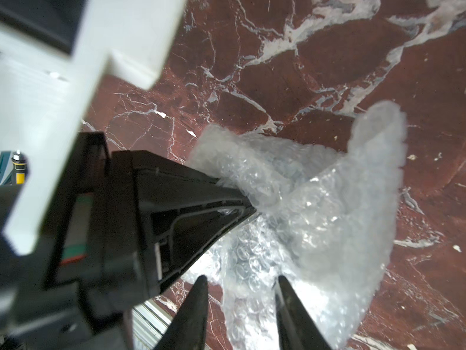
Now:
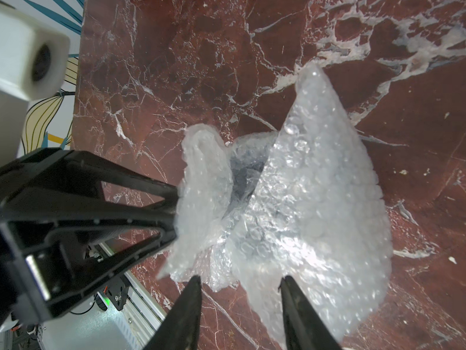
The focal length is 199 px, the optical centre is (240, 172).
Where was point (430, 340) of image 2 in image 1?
[427, 323]
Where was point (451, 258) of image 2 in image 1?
[455, 246]
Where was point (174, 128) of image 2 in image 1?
[141, 110]
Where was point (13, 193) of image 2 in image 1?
moved
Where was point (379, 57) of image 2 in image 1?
[391, 14]
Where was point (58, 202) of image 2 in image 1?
moved
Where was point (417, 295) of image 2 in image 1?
[417, 283]
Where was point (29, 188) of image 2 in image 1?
moved
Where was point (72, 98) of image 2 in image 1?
hidden
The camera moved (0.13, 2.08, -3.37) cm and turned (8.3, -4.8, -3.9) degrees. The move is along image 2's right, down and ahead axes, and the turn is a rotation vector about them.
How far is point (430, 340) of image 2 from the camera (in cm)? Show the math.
In image 1: (427, 323)
Lens distortion: small, but non-square pixels can throw off triangulation
Depth ≈ 17.4 cm
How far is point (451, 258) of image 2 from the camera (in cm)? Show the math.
In image 1: (455, 246)
Lens distortion: small, but non-square pixels can throw off triangulation
Depth ≈ 16.5 cm
